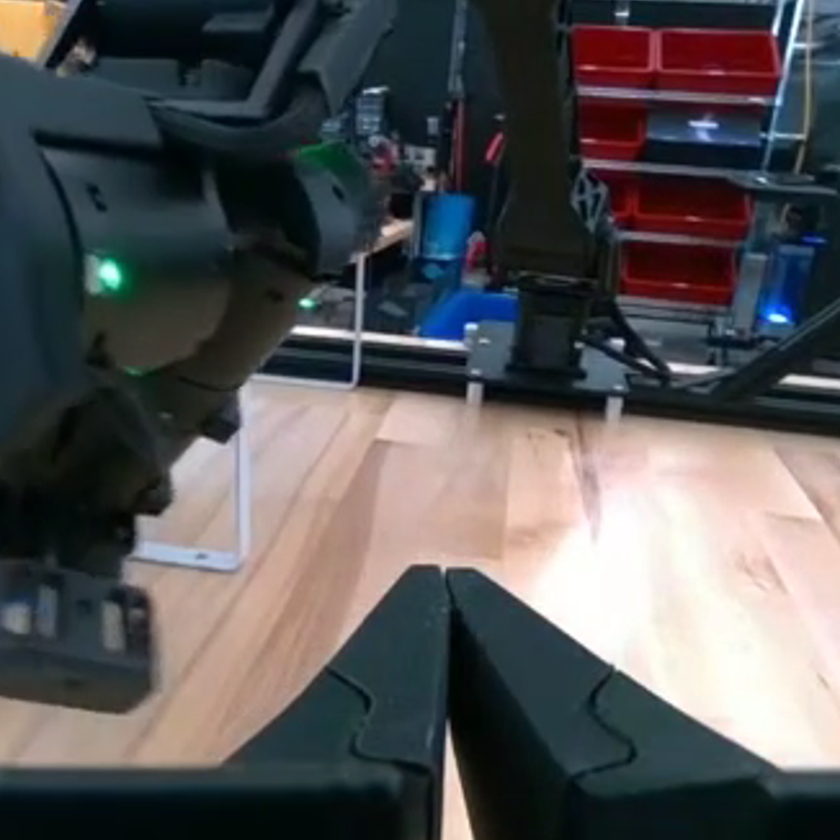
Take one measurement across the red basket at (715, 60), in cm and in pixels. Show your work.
True span ≈ 49.8 cm
Edge pixels: (658, 61), (779, 61)
Span in pixels = 779 - 658 = 121 px
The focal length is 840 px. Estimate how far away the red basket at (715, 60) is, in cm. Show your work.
Depth = focal length × true span / span in pixels = 840 × 49.8 / 121 = 345.7 cm
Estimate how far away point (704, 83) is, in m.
3.611
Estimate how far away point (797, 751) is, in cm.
29.8
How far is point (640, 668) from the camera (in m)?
0.340
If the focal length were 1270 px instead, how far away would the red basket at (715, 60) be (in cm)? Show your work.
Depth = focal length × true span / span in pixels = 1270 × 49.8 / 121 = 522.7 cm
